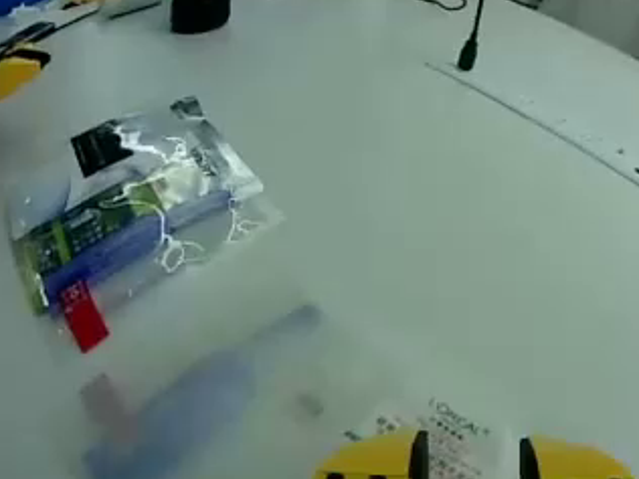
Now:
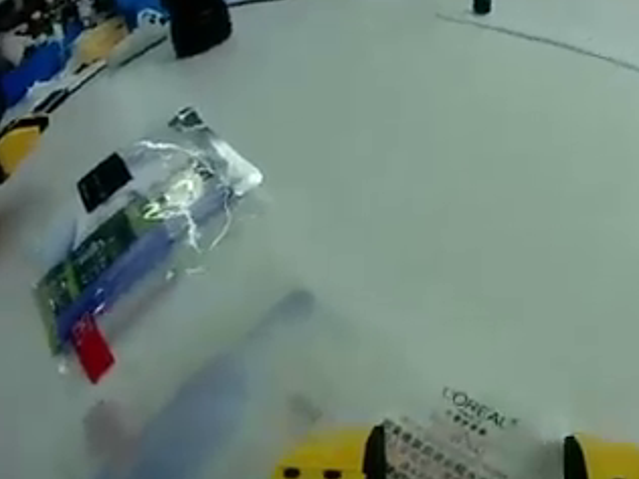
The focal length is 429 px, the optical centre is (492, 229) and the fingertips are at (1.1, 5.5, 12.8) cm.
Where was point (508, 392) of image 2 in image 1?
[483, 409]
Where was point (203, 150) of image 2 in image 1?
[206, 147]
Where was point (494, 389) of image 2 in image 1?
[472, 404]
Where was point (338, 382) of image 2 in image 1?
[340, 386]
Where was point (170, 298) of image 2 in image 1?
[170, 284]
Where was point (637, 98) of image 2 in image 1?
[589, 180]
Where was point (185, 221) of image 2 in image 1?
[186, 213]
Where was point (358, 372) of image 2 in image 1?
[358, 379]
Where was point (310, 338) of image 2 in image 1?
[315, 347]
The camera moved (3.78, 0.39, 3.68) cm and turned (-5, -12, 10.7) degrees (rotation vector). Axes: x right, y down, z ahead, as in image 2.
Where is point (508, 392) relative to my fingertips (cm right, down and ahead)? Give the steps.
In image 1: (483, 409)
Lens distortion: small
With the camera's turn undone = (483, 409) rotated by (5, 12, -10.7) degrees = (602, 361)
Disparity in x = 602 − 508 = 94 px
Pixels from centre = 602 − 492 = 110 px
Depth = (focal length × move right − pixels from centre × move ahead) ÷ disparity = (429 × 3.78 − 110 × 3.68) ÷ 94 = (1621.62 − 404.8) ÷ 94 = 1216.82 ÷ 94 = 12.9 cm
Right of the camera ≈ 0.5 cm
Down from the camera ≈ 5.2 cm
Offset = (right, down, depth) − fingertips = (0.5, 5.2, 12.9) − (1.1, 5.5, 12.8) = (-0.6, -0.3, 0.1) cm
Would closing now pinch that exact spot? yes
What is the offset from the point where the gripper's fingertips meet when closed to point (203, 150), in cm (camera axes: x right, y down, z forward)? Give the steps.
In image 1: (206, 147)
Lens distortion: significant, but it mostly cancels in the depth
With the camera's turn undone = (206, 147) rotated by (5, 12, -10.7) degrees = (306, 161)
Disparity in x = 306 − 203 = 103 px
Pixels from centre = 306 − 492 = -186 px
Depth = (focal length × move right − pixels from centre × move ahead) ÷ disparity = (429 × 3.78 − (-186) × 3.68) ÷ 103 = (1621.62 − (-684.48)) ÷ 103 = 2306.1 ÷ 103 = 22.4 cm
Right of the camera ≈ -18.4 cm
Down from the camera ≈ -5.0 cm
Offset = (right, down, depth) − fingertips = (-18.4, -5.0, 22.4) − (1.1, 5.5, 12.8) = (-19.5, -10.5, 9.6) cm
Would closing now pinch that exact spot? no
